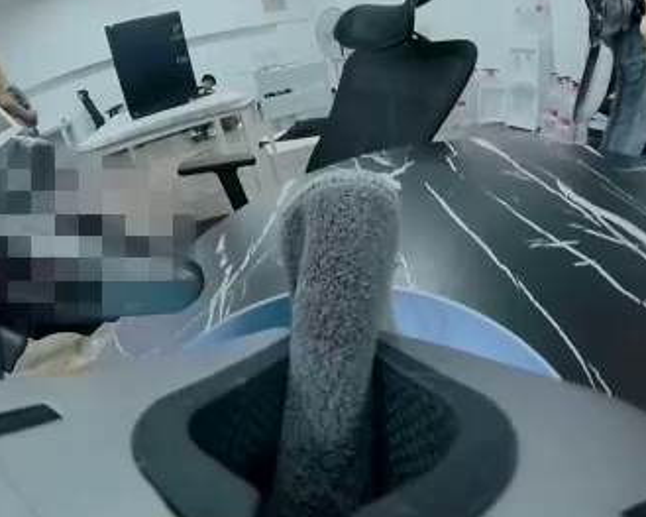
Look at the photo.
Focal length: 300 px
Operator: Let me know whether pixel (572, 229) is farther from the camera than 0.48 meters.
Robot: No
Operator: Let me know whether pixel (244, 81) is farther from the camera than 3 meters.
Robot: Yes
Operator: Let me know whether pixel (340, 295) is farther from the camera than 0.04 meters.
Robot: Yes
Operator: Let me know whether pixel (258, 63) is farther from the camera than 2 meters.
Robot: Yes
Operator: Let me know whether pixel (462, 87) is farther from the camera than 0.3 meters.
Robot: Yes
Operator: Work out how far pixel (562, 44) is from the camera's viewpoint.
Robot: 156.0 centimeters, roughly.
